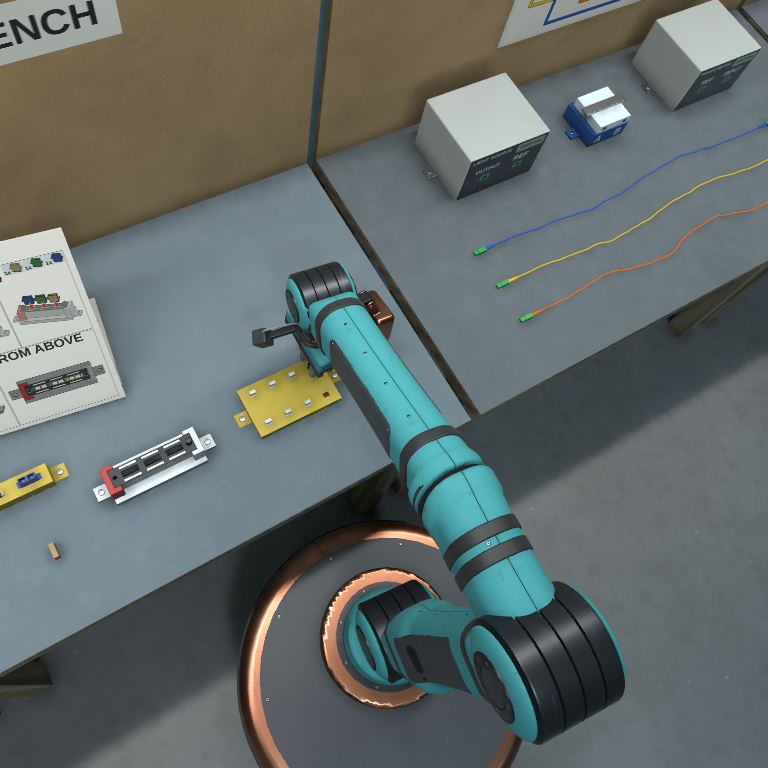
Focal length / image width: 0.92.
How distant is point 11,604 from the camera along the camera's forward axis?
3.314 feet

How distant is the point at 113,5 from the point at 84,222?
0.41 metres

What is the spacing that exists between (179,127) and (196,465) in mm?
537

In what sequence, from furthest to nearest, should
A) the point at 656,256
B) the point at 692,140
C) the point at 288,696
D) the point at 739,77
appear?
the point at 739,77, the point at 692,140, the point at 656,256, the point at 288,696

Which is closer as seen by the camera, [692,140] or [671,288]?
[671,288]

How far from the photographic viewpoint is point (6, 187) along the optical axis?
1047 mm

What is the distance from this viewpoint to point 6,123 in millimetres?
953

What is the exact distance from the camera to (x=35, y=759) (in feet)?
5.30

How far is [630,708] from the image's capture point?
1867 millimetres

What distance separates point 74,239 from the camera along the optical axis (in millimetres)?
1224

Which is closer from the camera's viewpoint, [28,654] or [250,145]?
[28,654]

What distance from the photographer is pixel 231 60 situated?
41.93 inches

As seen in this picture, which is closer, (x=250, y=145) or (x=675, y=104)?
(x=250, y=145)

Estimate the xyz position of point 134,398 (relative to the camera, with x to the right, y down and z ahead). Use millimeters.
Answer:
(-406, 24, 1154)

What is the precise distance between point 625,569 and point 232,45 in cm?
167.6

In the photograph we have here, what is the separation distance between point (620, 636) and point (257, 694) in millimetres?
1070

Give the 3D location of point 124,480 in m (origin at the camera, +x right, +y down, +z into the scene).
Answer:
(-0.388, 0.144, 1.060)

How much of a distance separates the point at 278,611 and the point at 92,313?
0.70 meters

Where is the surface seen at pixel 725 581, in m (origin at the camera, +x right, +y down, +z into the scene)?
(0.984, 0.569, 2.045)

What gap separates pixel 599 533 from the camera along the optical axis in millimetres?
2040

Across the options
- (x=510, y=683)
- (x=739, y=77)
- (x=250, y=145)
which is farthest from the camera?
(x=739, y=77)

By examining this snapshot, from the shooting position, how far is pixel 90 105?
100.0 centimetres

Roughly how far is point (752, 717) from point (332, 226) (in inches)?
67.43
